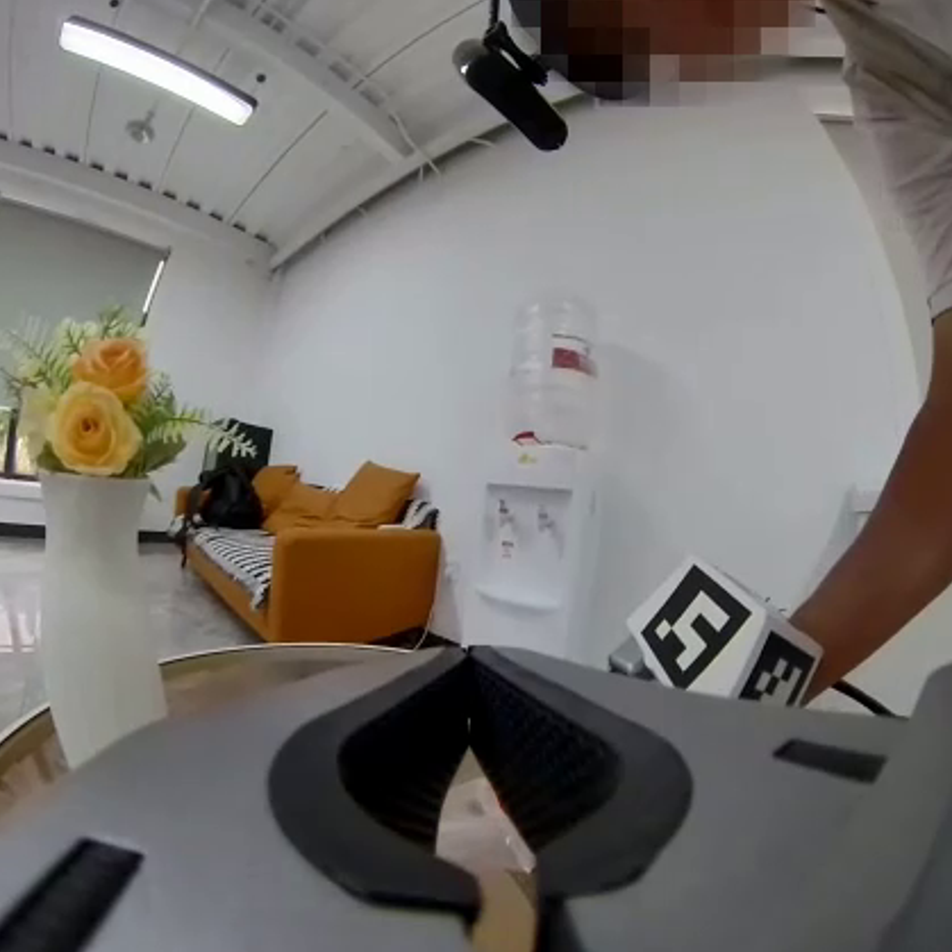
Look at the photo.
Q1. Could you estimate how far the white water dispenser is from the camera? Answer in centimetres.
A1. around 86.9 cm

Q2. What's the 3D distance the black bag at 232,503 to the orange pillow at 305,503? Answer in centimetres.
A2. around 39.5 cm

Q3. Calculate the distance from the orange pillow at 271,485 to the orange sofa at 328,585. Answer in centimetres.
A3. around 140.1 cm

